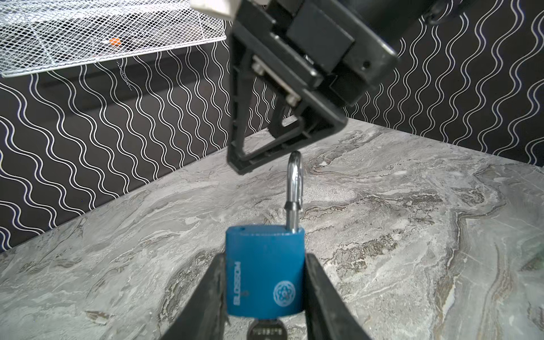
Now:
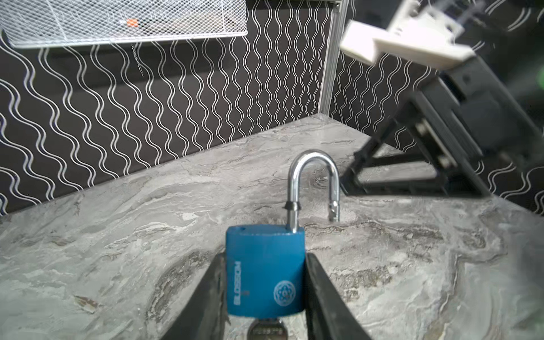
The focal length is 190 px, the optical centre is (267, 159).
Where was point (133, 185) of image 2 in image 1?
[133, 201]
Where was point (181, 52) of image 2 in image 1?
[166, 66]
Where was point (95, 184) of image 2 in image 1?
[96, 206]
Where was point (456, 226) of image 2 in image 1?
[453, 187]
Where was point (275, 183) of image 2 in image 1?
[273, 177]
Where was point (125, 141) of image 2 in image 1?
[121, 160]
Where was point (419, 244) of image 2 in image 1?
[419, 209]
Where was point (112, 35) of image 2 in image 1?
[97, 54]
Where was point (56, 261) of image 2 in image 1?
[64, 283]
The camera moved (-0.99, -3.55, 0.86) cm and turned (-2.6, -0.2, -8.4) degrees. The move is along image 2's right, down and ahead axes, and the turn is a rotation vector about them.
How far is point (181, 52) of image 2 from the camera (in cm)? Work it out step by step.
Match in image 1: (166, 66)
Lens distortion: small, but non-square pixels can throw off triangulation
Depth by eye ~ 50.8 cm
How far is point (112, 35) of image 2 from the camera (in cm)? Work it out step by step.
Match in image 1: (97, 54)
Lens distortion: small, but non-square pixels can throw off triangulation
Depth by eye ~ 32.5 cm
